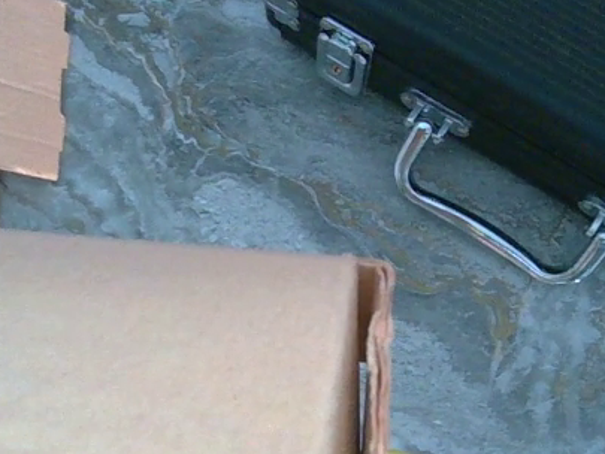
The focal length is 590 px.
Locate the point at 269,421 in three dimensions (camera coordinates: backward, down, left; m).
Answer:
(-0.067, 0.023, 0.004)

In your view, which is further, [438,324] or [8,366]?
[438,324]

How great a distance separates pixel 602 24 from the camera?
236 mm

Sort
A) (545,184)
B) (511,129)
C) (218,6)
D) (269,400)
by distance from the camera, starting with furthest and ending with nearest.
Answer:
(218,6), (545,184), (511,129), (269,400)

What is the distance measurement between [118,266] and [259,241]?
19.8 centimetres

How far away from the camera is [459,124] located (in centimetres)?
26.1

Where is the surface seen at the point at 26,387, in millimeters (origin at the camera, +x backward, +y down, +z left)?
(-71, 19, 33)

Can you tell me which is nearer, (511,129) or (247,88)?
(511,129)

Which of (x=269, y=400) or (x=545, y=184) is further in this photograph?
(x=545, y=184)

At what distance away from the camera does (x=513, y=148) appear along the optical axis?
0.257 metres

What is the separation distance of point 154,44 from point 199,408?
0.278 m

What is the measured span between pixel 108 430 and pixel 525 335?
23.9cm

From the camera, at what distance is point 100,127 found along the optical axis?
0.301 m

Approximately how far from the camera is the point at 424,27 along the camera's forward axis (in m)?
0.240

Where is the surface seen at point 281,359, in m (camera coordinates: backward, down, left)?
(-0.073, 0.017, 0.003)

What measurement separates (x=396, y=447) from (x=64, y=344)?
0.692 ft

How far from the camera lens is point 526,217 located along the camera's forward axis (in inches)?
11.11

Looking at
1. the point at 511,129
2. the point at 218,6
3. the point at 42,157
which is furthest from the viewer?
the point at 218,6

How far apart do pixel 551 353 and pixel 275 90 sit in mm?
188

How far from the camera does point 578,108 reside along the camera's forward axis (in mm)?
227

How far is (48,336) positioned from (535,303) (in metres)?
0.243

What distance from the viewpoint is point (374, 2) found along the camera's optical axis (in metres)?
0.245

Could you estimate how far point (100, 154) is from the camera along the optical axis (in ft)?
0.974
